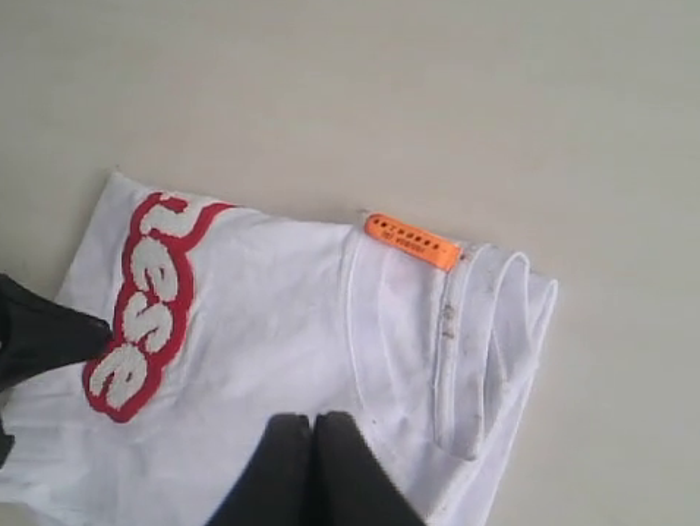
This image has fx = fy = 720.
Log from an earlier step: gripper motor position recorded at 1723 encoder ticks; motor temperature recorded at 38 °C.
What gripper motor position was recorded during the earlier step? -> 1723 encoder ticks
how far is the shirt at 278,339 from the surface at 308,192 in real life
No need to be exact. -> 0.10 meters
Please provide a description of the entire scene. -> A white garment with red-outlined, pale lettering lies folded on a plain beige surface. A small orange piece with dark markings rests at its upper edge. Dark, pointed gripper parts enter the view from the left and from the bottom.
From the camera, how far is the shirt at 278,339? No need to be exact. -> 0.43 meters
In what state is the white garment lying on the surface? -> Folded, with slight wrinkles
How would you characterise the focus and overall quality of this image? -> The image is somewhat soft and low in resolution, although the main objects remain recognisable.
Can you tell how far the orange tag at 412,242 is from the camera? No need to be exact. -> 0.41 meters
